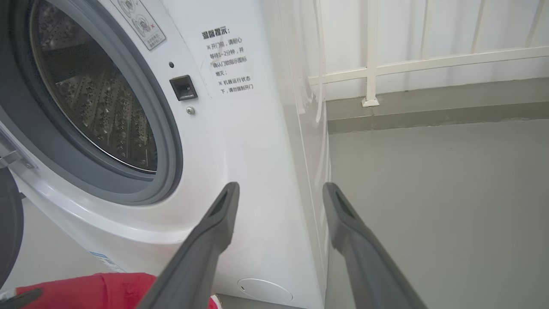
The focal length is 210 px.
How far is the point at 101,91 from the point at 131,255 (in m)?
0.388

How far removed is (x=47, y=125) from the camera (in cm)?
33.5

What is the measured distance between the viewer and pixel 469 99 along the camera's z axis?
0.778 meters

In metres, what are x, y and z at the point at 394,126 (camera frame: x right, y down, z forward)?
(0.478, -0.113, 0.838)

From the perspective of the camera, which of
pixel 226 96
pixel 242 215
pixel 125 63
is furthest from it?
pixel 242 215

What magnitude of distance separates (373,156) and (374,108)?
0.240 m

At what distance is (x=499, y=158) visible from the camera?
0.601 m

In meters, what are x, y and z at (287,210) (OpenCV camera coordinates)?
(0.013, 0.059, 0.222)

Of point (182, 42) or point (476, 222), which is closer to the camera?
point (182, 42)

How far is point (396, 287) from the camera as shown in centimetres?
5.6

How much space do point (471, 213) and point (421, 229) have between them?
132 millimetres

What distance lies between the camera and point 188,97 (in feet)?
0.625

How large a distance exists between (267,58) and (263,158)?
3.26 inches

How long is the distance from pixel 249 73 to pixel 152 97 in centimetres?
11.5

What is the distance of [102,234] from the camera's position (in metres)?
0.397

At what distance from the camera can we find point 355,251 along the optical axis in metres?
0.069

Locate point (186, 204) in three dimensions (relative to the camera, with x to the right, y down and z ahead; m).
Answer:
(-0.126, 0.071, 0.302)

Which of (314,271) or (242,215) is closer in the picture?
(242,215)

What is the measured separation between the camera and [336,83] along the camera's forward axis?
0.896m

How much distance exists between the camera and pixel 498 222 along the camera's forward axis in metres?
0.455

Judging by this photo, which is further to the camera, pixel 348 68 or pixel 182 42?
pixel 348 68

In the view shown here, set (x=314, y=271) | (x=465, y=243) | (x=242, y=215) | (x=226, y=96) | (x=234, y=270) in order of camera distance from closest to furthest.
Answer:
(x=226, y=96)
(x=242, y=215)
(x=314, y=271)
(x=234, y=270)
(x=465, y=243)

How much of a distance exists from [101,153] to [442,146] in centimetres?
95.4
